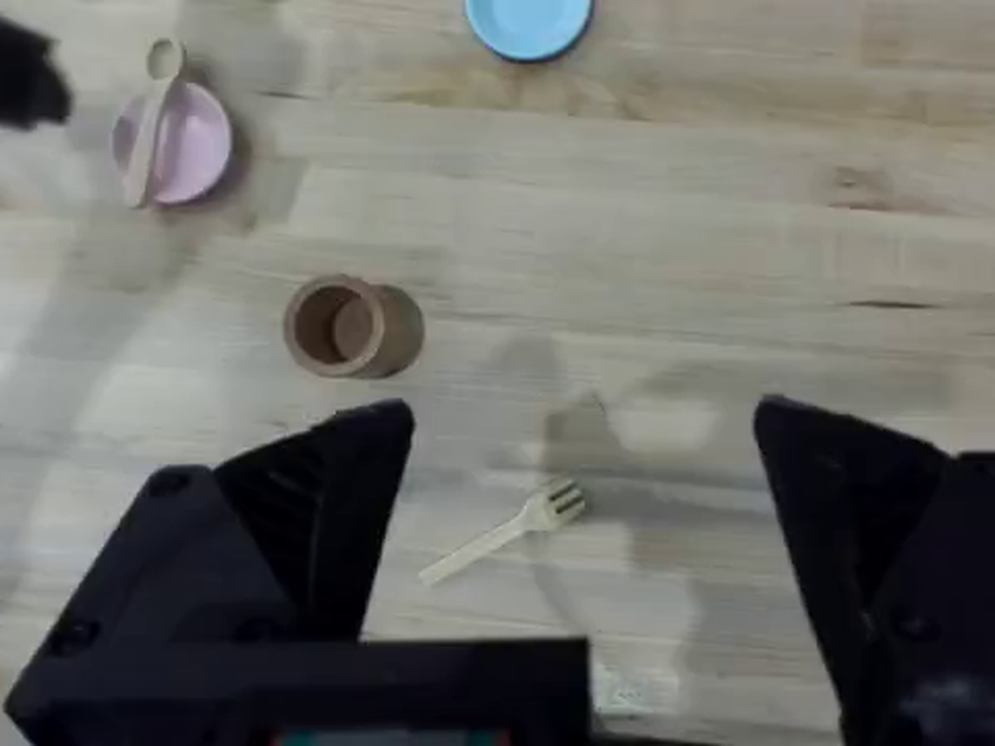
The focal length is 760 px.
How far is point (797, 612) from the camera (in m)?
0.46
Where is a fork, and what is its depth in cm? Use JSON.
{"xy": [504, 531], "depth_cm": 46.7}
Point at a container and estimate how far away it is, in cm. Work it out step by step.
Pixel: (349, 326)
Opposite edges: (282, 326), (423, 326)
Apparent span = 423 − 282 = 141 px
Physical span ≈ 8.1 cm
Depth = focal length × physical span ÷ apparent span = 760 × 8.1 ÷ 141 = 43.7 cm
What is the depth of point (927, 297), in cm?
46.7
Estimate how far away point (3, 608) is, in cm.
48.0
